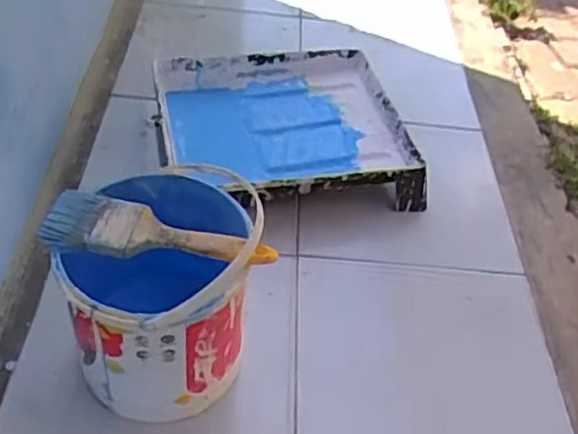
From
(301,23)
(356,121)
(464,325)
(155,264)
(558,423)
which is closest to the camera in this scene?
(155,264)

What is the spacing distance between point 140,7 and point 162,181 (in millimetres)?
744

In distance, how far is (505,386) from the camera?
0.757 meters

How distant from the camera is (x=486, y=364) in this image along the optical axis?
772mm

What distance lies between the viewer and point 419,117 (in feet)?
3.464

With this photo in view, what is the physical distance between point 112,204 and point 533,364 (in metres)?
0.511

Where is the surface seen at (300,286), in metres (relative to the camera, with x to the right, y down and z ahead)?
(0.014, 0.083, 0.789)

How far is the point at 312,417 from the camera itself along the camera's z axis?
2.343 feet

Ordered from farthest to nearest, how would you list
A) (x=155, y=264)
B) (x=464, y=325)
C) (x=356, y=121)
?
(x=356, y=121) > (x=464, y=325) > (x=155, y=264)

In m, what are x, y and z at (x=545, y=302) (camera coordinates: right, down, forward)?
(0.322, 0.107, 0.831)

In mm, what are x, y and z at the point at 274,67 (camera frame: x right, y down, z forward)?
(-24, -242, 1063)

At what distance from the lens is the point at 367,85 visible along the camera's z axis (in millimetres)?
1042

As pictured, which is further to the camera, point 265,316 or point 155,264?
point 265,316

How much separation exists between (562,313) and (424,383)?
8.27 inches

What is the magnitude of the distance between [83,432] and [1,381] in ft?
0.369

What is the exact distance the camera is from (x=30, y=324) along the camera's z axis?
74.9cm

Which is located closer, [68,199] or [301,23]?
[68,199]

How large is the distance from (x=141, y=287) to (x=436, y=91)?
70.8cm

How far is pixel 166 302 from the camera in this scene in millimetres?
548

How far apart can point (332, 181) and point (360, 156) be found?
95 millimetres

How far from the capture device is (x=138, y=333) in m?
0.554

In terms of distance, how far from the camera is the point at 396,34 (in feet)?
6.270

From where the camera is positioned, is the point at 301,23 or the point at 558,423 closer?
the point at 558,423
